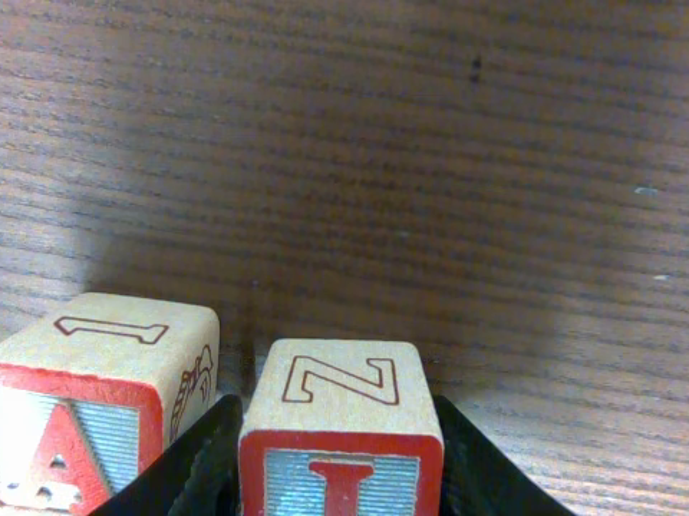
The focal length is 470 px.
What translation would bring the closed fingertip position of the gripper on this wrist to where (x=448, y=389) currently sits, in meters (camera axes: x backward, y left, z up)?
(-0.003, -0.026, 0.006)

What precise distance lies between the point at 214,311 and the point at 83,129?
4.3cm

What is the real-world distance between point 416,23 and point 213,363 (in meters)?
0.07

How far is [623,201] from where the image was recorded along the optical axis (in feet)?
0.29

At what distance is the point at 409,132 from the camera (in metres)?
0.09

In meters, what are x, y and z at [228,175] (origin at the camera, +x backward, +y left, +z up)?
(-0.087, 0.022, 0.016)

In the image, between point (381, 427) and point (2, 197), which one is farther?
point (2, 197)

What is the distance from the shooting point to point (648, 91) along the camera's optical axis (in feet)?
0.27

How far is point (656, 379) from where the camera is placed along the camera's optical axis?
9.7 cm

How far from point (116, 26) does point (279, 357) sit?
0.07 meters

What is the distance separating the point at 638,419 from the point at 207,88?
0.11 metres

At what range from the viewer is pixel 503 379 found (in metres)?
0.10

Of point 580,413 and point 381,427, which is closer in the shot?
point 381,427

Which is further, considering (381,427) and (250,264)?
(250,264)

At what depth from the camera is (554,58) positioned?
0.08m

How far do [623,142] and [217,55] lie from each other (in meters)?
0.07

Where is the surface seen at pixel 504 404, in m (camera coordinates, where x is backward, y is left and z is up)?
(-0.099, -0.034, -0.031)

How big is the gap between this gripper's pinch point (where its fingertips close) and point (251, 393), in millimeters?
17

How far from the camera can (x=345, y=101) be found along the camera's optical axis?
0.08 metres

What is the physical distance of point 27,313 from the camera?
9.6 centimetres

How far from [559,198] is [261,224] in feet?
0.18

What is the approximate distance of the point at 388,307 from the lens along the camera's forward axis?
9.4 cm

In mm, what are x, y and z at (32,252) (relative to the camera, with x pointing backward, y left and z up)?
(-92, 64, 1)

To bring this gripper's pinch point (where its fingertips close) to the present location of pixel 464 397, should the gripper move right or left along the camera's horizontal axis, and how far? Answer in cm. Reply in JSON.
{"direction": "right", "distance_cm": 3.0}
